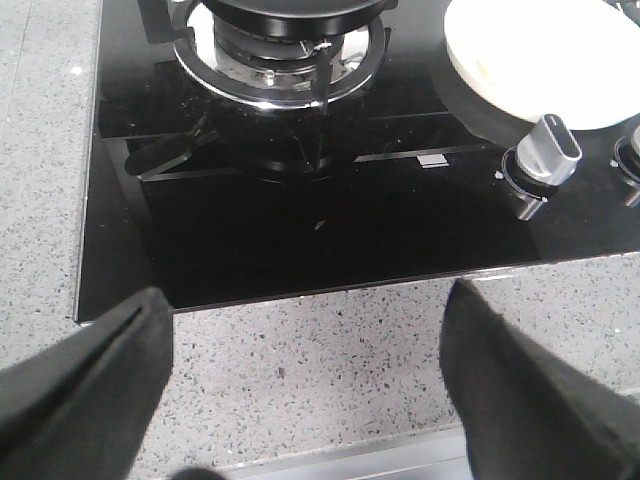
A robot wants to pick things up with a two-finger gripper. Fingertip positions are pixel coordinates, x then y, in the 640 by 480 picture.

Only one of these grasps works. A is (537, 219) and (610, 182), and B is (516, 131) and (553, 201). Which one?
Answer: B

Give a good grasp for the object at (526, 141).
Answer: [[509, 125], [564, 209]]

